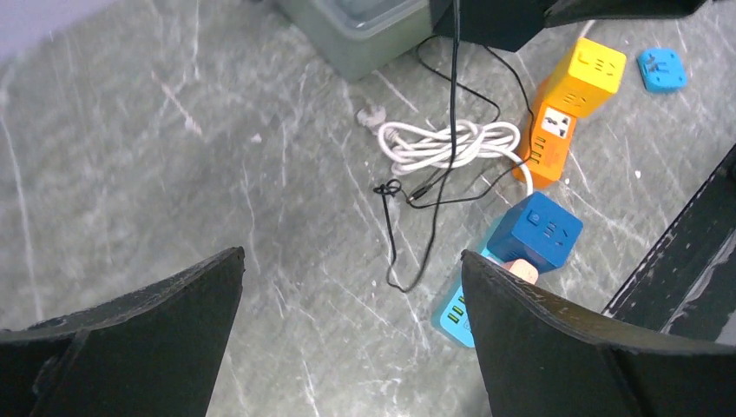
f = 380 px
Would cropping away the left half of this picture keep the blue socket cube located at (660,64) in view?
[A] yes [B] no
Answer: A
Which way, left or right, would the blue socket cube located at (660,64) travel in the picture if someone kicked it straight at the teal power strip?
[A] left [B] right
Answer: A
